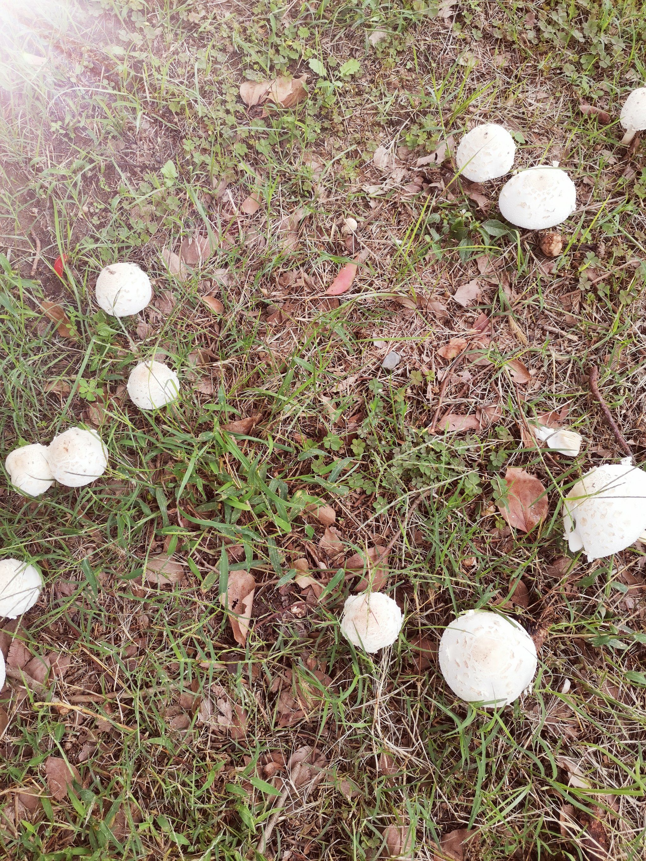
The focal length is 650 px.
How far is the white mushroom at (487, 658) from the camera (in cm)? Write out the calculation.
Endpoints: (438, 658), (536, 658)
Real size ≈ 11.4 cm
Size in pixels = 536 - 438 = 98 px
Depth = focal length × real size / size in pixels = 650 × 11.4 / 98 = 75.6 cm
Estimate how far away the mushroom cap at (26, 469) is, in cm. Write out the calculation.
Endpoints: (21, 446), (39, 494)
Real size ≈ 6.9 cm
Size in pixels = √((39 - 21)² + (494 - 446)²) = 51 px
Depth = focal length × real size / size in pixels = 650 × 6.9 / 51 = 87.9 cm
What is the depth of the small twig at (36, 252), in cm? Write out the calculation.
Endpoints: (34, 230), (34, 275)
Real size ≈ 7.8 cm
Size in pixels = 275 - 230 = 45 px
Depth = focal length × real size / size in pixels = 650 × 7.8 / 45 = 112.7 cm
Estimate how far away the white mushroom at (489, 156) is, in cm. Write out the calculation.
Endpoints: (456, 152), (515, 152)
Real size ≈ 9.7 cm
Size in pixels = 515 - 456 = 59 px
Depth = focal length × real size / size in pixels = 650 × 9.7 / 59 = 106.9 cm
